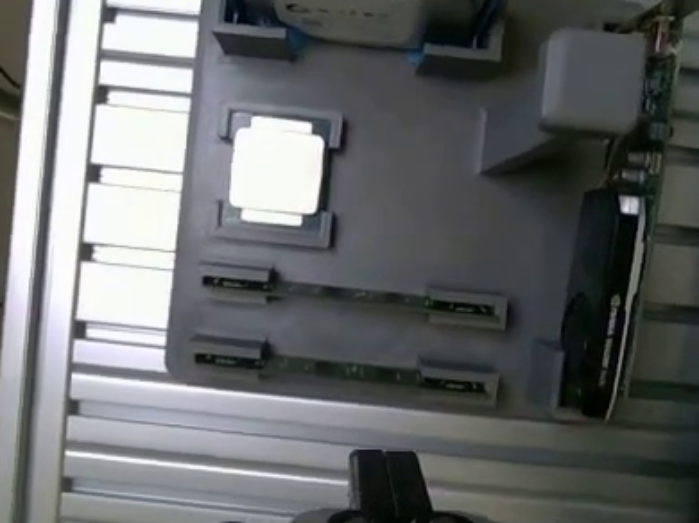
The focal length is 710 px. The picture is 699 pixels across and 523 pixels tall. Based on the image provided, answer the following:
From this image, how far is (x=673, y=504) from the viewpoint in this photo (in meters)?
0.358

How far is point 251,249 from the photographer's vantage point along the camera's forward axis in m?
0.343

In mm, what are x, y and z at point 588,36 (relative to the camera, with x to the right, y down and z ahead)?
(69, -65, 206)

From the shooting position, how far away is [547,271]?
0.345m

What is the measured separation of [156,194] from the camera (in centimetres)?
35.0

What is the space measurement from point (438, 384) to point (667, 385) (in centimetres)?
12.0

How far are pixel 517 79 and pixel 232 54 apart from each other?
138 millimetres

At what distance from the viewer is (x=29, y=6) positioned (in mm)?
1179

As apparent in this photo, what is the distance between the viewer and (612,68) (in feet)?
0.676

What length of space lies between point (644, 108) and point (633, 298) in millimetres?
73

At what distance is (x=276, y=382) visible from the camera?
35.0 centimetres

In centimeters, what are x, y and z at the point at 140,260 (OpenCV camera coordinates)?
(-10.6, 0.0, 35.4)

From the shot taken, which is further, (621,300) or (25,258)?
(25,258)

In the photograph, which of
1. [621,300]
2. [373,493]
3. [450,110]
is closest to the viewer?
[373,493]

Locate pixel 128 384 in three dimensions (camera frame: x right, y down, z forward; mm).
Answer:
(-112, 62, 353)

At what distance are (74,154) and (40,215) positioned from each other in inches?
1.39

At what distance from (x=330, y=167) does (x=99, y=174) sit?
11.8 cm

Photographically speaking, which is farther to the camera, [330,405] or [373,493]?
[330,405]

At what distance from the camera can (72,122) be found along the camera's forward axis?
0.350m

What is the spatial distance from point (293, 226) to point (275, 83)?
0.231 feet

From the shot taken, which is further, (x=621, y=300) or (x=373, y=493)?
(x=621, y=300)

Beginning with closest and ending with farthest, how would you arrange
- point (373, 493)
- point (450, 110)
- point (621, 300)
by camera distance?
point (373, 493)
point (621, 300)
point (450, 110)

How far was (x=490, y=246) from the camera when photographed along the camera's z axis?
1.129 ft
